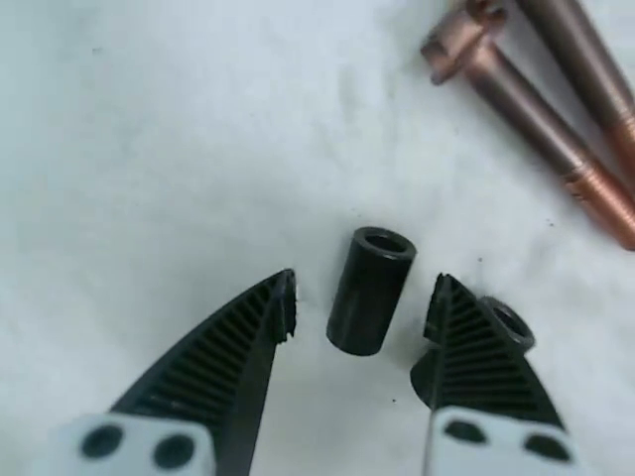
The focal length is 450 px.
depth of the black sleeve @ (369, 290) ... 5 inches
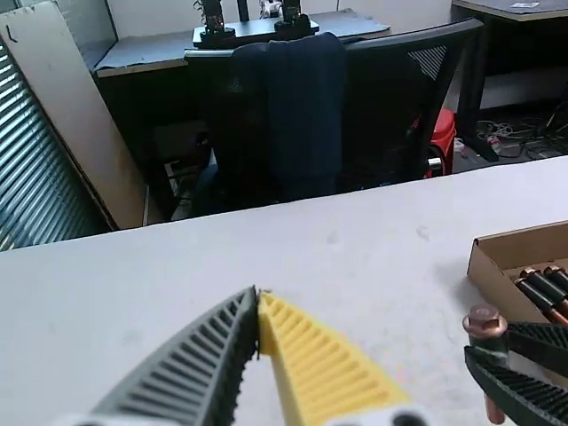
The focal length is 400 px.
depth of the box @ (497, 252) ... 19 inches
